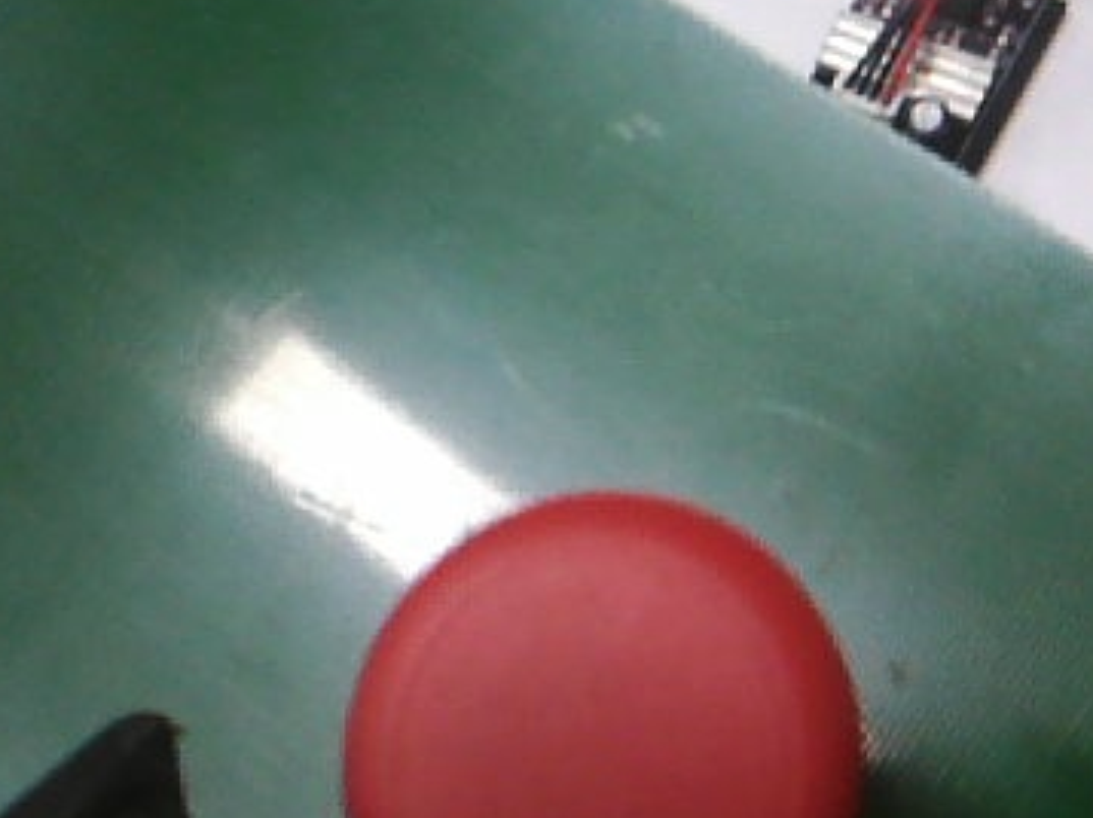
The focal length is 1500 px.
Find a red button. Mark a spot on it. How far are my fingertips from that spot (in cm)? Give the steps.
Where the fingertips would meet: at (673, 817), depth ≈ 11.7 cm
Red button: at (606, 727), depth ≈ 11.3 cm
Ahead = object depth − fingertip depth = 11.3 − 11.7 = -0.4 cm
Right of the fingertips ≈ -0.5 cm
Down from the fingertips ≈ -0.8 cm
Distance = √(ahead² + right² + down²) = √((-0.4)² + (-0.5)² + (-0.8)²) = 1.0 cm
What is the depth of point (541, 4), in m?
0.209
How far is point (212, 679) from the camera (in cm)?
19.0
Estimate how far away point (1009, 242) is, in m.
0.192
